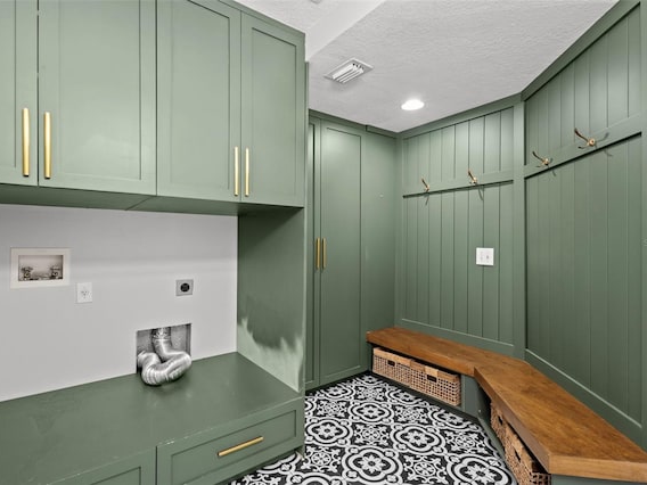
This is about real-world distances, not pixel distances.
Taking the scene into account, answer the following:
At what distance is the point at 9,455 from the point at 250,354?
4.00 ft

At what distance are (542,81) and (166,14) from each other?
6.79 ft

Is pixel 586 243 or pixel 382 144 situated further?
pixel 382 144

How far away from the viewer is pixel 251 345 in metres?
2.29

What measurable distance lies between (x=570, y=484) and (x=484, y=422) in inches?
31.7

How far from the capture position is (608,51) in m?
1.61

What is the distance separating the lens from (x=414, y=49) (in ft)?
6.09

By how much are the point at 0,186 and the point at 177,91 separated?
74cm

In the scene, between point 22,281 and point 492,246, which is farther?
point 492,246

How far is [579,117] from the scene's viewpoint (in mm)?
1834

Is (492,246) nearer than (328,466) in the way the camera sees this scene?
No

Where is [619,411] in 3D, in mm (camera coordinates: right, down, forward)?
(1299, 744, 1551)

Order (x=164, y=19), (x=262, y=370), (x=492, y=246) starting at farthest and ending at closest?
1. (x=492, y=246)
2. (x=262, y=370)
3. (x=164, y=19)

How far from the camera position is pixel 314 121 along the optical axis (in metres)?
2.67

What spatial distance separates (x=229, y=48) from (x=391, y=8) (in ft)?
2.50

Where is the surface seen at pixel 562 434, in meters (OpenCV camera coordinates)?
(1.04, 0.84, 1.53)

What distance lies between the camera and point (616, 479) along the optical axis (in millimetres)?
1354

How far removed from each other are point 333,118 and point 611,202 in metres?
1.87

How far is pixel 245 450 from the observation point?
1.68m

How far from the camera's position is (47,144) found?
1.23 m

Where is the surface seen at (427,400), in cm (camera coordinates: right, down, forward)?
(76, 115, 257)

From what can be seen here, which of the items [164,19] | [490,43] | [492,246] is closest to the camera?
[164,19]

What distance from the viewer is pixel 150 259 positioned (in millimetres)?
2060
